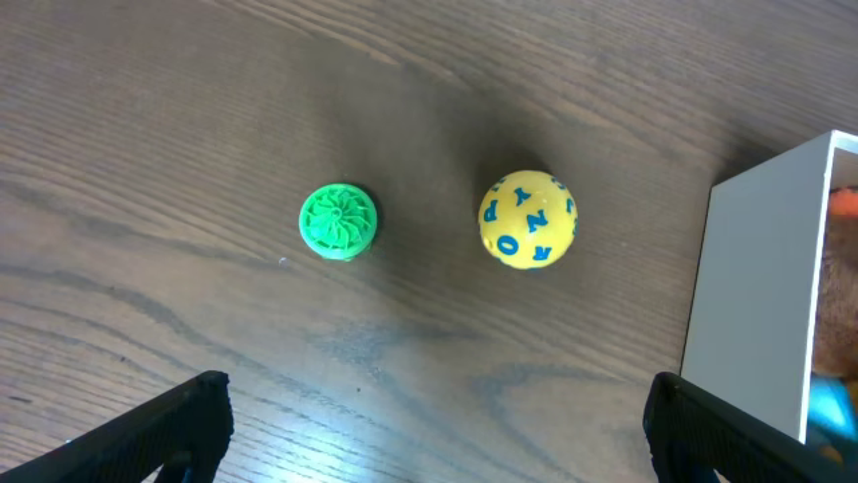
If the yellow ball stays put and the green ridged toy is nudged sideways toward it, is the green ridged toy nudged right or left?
right
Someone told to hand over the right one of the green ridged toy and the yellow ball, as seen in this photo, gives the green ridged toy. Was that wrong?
yes
